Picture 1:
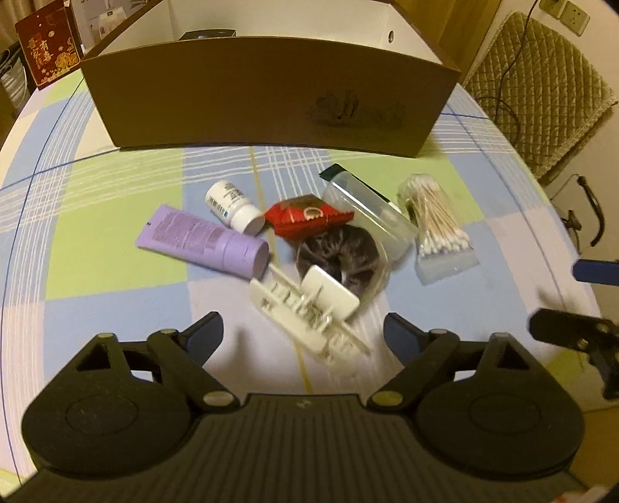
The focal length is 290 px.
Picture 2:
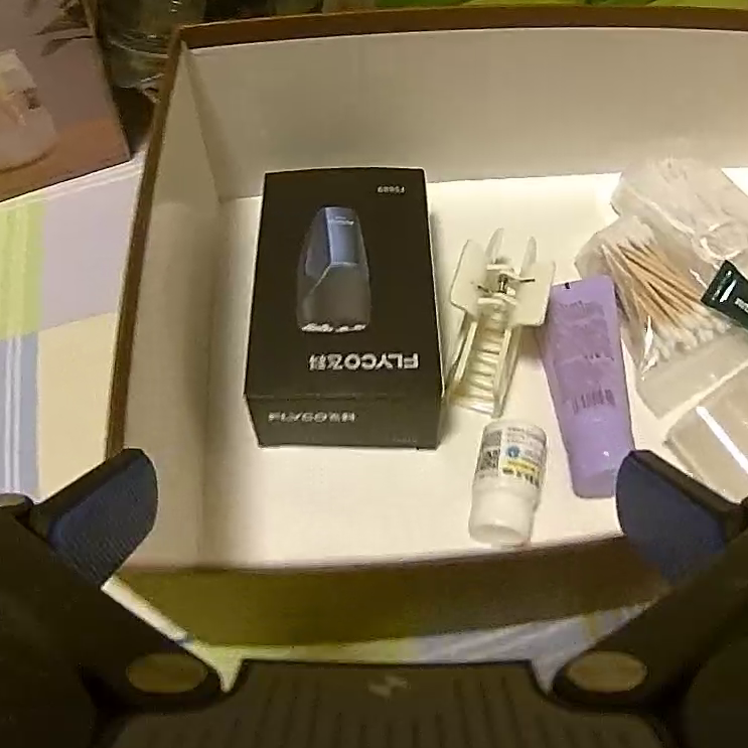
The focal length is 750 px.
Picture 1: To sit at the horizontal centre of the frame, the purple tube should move right.
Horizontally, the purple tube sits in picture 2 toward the right.
